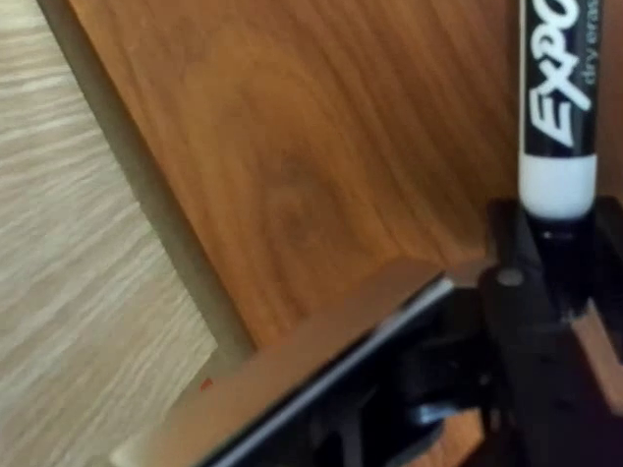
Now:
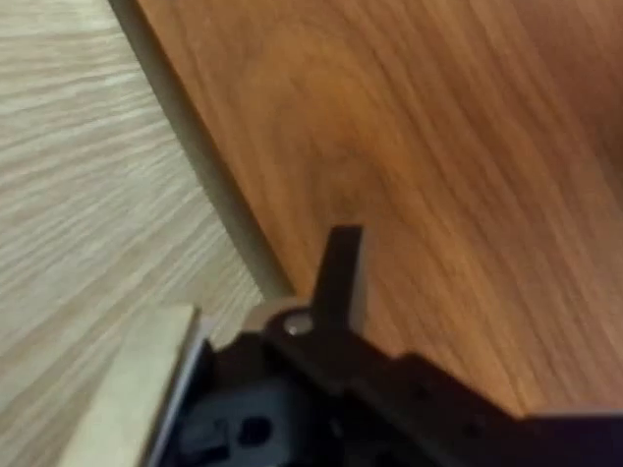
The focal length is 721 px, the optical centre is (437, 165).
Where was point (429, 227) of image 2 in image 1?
[388, 252]
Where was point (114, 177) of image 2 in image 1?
[28, 196]
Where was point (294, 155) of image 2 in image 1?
[240, 170]
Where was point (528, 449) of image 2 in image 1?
on the gripper
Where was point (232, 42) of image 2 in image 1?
[171, 45]
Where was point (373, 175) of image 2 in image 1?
[327, 194]
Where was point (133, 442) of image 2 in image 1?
on the gripper
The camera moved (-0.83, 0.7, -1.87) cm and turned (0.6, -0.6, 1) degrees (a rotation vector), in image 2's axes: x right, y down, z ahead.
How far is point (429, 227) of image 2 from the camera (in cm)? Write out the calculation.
Match in image 1: (388, 252)
Lens distortion: small
With the camera's turn undone = (388, 252) rotated by (-0.6, 0.6, -1) degrees = (397, 260)
Parallax in y = 260 - 227 = 33 px
Pixels from centre = 260 - 165 = 95 px
Depth = (focal length * move down - pixels from centre * move ahead) / parallax = (721 * 0.7 - 95 * (-1.87)) / 33 = (504.7 - (-177.65)) / 33 = 682.35 / 33 = 20.7 cm
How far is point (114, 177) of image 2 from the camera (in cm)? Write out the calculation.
Match in image 1: (28, 196)
Lens distortion: small
With the camera's turn undone = (28, 196) rotated by (-0.6, 0.6, -1) degrees = (38, 210)
Parallax in x = 38 - 114 = -76 px
Pixels from centre = 38 - 437 = -399 px
Depth = (focal length * move right - pixels from centre * move ahead) / parallax = (721 * (-0.83) - (-399) * (-1.87)) / (-76) = (-598.43 - 746.13) / (-76) = -1344.56 / (-76) = 17.7 cm
